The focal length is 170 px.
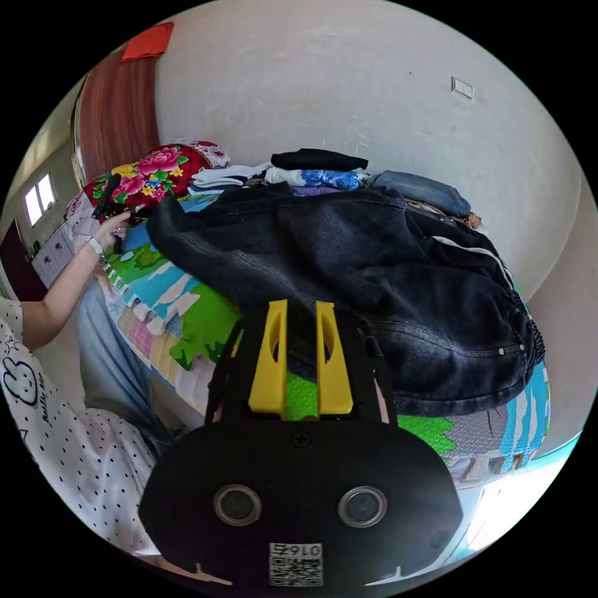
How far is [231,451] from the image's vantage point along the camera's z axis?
0.129 feet

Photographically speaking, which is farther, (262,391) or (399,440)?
(262,391)

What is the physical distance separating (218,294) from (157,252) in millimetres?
327

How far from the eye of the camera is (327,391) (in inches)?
2.53

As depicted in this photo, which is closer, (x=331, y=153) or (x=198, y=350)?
(x=198, y=350)

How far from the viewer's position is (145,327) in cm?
27.1

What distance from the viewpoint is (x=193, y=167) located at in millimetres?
766

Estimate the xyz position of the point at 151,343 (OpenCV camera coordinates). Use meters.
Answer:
(-0.294, 0.079, 0.261)

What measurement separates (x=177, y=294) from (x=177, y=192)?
2.936ft

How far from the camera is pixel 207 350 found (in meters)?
0.216

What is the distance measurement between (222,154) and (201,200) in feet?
2.028

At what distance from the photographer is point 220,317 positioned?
0.250 metres

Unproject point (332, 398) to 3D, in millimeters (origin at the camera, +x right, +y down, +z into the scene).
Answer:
(12, 37, 62)

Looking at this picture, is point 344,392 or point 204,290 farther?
point 204,290

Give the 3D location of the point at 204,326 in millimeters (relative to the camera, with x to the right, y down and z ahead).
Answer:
(-147, 35, 238)

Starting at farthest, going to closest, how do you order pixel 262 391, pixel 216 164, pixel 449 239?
pixel 216 164 → pixel 449 239 → pixel 262 391

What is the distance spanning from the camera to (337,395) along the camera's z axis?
0.206ft

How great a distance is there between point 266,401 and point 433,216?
61.7cm

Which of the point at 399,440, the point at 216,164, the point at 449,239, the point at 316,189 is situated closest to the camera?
the point at 399,440

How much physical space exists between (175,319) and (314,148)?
1175 millimetres

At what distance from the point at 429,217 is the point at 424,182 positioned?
46.0 cm

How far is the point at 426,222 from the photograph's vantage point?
356mm

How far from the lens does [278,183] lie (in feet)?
1.843
